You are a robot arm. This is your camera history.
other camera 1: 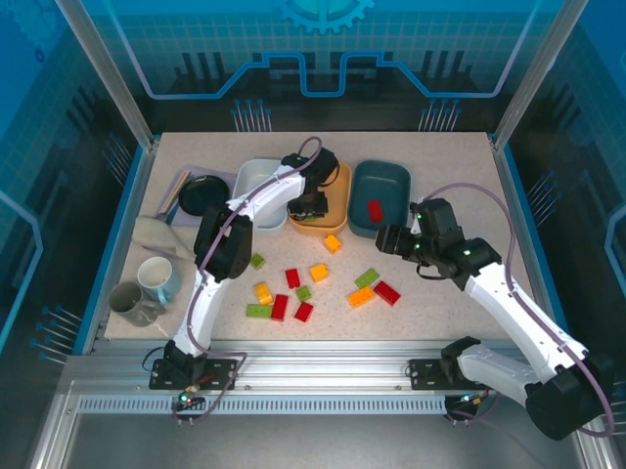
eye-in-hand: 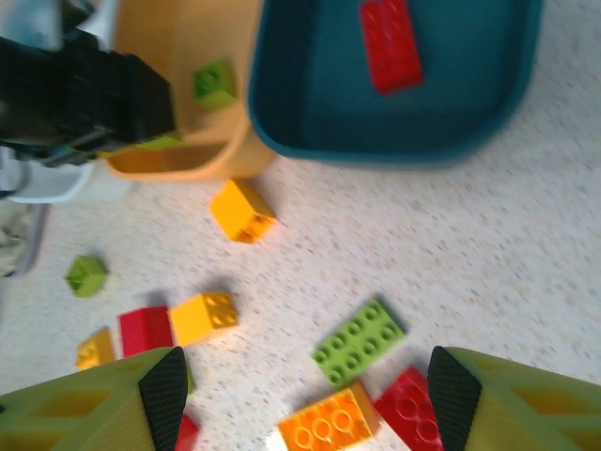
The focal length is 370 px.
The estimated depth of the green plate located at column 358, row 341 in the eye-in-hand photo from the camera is 24.9 centimeters.
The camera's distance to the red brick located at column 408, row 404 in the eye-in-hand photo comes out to 21.9 centimeters.
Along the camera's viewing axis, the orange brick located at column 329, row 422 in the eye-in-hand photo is 24.0 centimeters out.
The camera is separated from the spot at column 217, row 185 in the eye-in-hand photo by 33.5 centimeters.
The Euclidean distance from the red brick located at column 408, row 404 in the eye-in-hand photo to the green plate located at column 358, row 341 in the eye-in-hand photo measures 4.9 centimeters.
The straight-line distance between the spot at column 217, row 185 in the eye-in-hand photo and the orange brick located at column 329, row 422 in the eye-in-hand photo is 21.4 centimeters.
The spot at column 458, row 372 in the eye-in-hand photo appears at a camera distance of 7.6 centimeters.
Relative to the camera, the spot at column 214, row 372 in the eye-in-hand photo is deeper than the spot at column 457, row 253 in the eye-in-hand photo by 7.5 centimeters.
